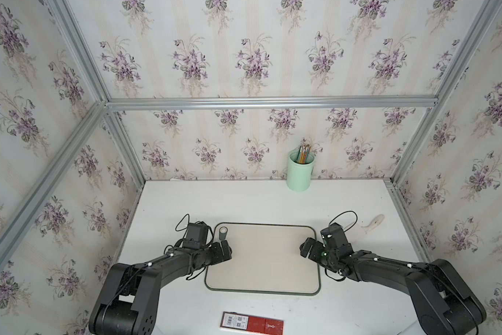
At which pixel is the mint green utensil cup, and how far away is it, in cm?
(299, 175), 114.0 cm
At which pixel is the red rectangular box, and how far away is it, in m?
(264, 325), 0.812 m
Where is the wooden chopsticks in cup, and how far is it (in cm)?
(304, 150), 110.7 cm
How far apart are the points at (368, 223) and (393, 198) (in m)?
0.20
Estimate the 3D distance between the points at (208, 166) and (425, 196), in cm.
93.5
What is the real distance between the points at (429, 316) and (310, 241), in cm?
43.1
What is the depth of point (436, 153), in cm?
102.4
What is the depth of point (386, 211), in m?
1.12
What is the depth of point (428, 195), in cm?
107.5
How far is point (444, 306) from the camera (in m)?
0.46
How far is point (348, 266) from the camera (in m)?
0.69
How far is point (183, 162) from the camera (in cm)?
120.1
